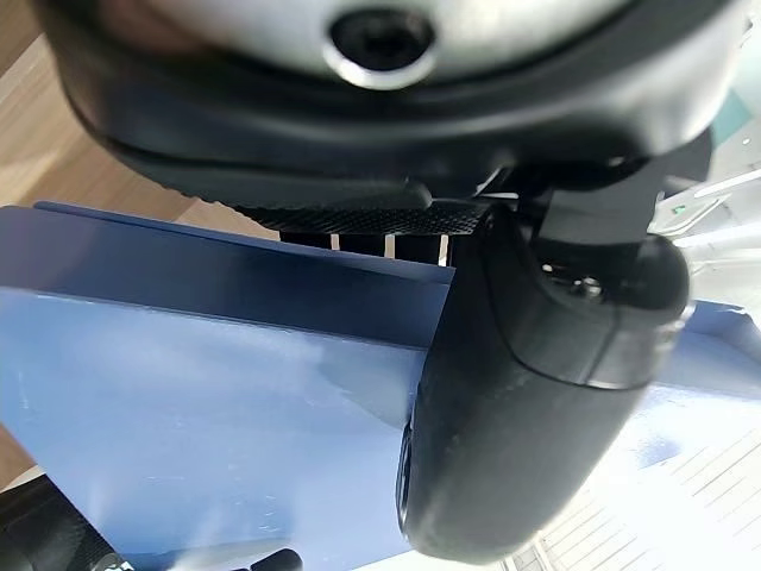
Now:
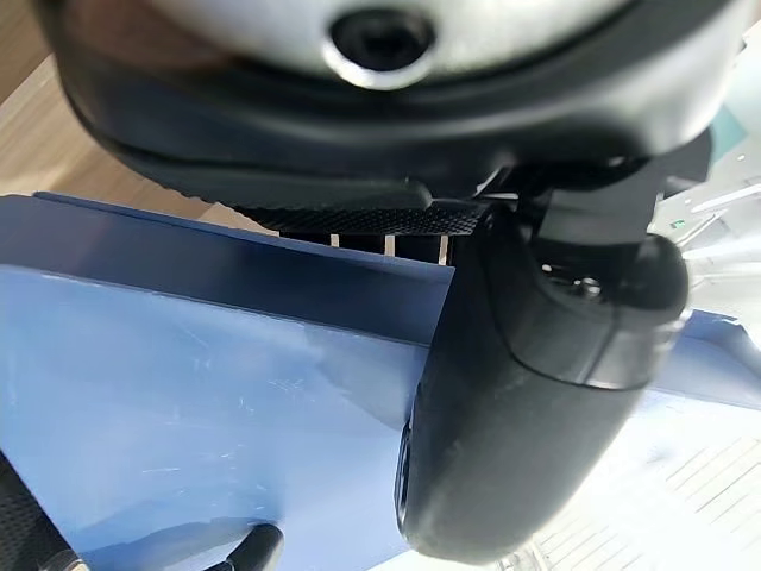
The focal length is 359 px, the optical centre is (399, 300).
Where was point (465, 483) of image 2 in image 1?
on the gripper
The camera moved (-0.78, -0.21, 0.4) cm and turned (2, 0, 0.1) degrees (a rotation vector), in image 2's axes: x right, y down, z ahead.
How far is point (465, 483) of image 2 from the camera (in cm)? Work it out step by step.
Match in image 1: it moves with the camera, so can't triangulate
Depth by eye: about 8.2 cm
